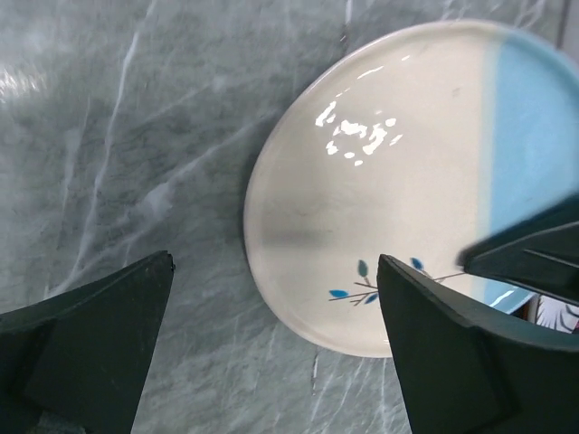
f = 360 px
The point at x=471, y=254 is 67 millimetres above the table.
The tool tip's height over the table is 58 millimetres.
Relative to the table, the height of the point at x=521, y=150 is 81 millimetres.
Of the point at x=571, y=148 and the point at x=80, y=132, the point at x=80, y=132 is lower.
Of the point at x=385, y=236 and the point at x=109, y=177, the point at x=385, y=236 is higher.
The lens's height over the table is 178 millimetres.
